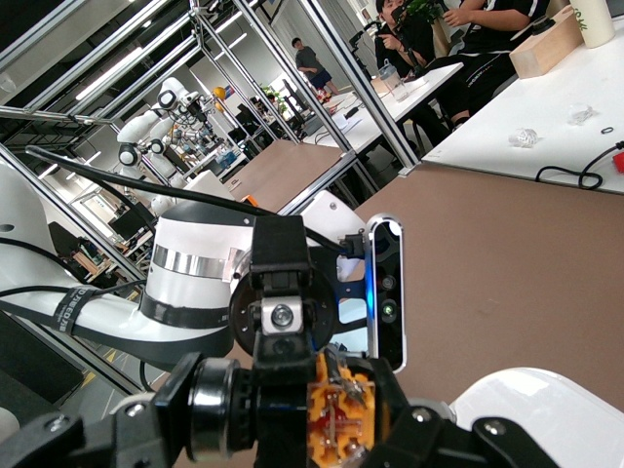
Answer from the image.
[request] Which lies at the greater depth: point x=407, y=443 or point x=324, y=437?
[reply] point x=324, y=437
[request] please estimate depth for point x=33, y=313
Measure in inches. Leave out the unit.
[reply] 14.1
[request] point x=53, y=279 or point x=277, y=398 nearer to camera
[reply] point x=277, y=398
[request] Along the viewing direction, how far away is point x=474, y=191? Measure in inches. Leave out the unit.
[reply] 35.5
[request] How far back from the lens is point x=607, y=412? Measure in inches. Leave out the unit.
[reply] 10.8
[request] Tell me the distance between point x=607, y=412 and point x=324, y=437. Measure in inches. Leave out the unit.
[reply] 10.5
